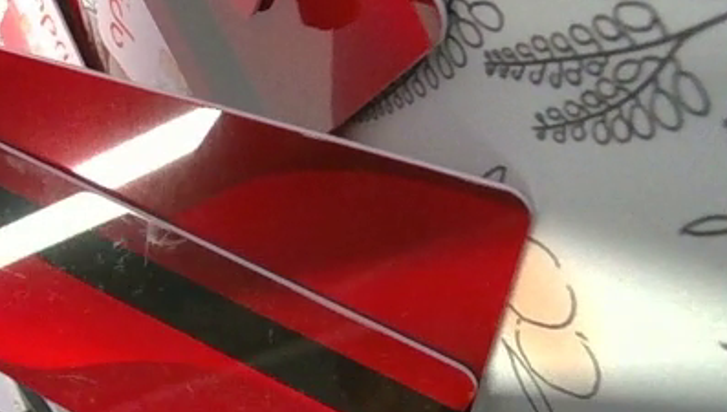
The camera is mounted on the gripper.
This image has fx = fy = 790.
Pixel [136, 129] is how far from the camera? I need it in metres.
0.086 metres
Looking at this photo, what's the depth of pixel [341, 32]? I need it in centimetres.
8.1 centimetres
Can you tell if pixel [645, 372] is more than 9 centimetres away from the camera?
nope
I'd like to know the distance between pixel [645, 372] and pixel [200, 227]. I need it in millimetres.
48 millimetres
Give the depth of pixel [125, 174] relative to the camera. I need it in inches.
3.6 inches
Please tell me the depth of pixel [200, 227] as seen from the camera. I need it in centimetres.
9.1 centimetres
